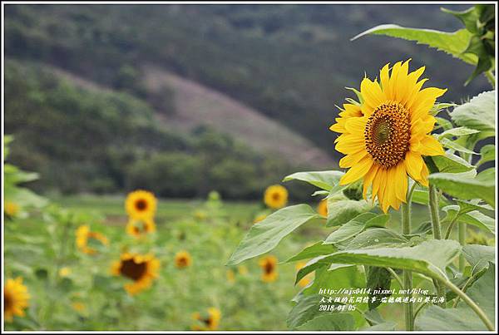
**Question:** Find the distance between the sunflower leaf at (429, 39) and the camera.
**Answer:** 35.4 in

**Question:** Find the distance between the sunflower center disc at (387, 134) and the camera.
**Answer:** 39.6 in

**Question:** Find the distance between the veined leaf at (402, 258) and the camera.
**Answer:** 31.4 in

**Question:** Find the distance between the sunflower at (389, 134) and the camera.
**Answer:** 39.6 in

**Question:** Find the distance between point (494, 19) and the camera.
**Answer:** 32.8 in

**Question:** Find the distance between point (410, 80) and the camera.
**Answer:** 39.6 in

